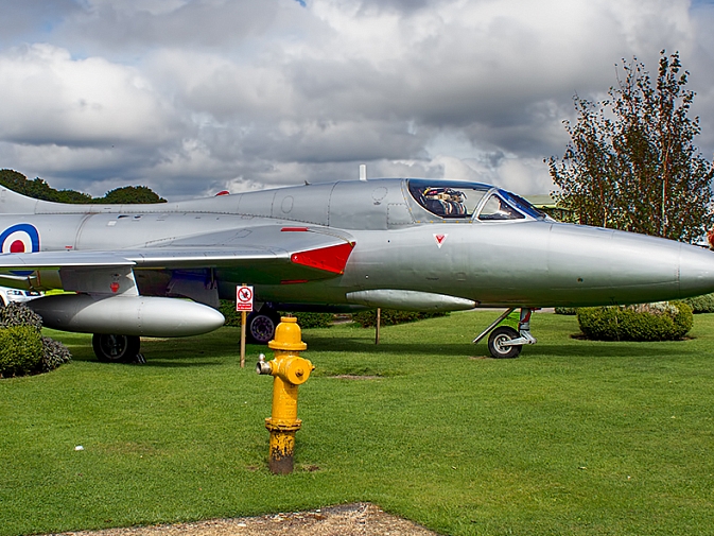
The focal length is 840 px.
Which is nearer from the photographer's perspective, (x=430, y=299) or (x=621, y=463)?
(x=621, y=463)

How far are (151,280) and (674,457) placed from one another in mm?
9925

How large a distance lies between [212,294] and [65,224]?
3.48 meters

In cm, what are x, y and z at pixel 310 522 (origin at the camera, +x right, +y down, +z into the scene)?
(-30, 165, 539)

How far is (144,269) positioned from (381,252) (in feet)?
12.7

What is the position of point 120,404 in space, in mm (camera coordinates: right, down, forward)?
(-2698, 1565, 9349)

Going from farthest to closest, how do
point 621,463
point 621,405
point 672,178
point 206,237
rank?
point 672,178 > point 206,237 > point 621,405 > point 621,463

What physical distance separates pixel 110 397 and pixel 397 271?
5322 millimetres

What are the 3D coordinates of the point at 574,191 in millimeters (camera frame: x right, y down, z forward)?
(5588, -1973, 22163)

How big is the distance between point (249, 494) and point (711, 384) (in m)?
7.25

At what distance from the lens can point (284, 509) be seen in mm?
5633

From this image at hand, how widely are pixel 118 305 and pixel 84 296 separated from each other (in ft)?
2.85

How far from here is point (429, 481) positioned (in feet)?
20.9

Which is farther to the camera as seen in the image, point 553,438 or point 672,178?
point 672,178

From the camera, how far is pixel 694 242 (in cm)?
2295

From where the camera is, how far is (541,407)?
30.8 ft

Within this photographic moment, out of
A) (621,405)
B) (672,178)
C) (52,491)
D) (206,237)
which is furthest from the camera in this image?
(672,178)

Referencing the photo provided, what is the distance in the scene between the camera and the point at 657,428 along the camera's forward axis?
8.30 metres

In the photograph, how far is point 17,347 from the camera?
443 inches

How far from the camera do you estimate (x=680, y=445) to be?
7.59 metres

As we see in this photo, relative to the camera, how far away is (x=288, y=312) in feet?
59.4

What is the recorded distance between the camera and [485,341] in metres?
16.7

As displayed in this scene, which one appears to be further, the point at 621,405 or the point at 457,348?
the point at 457,348
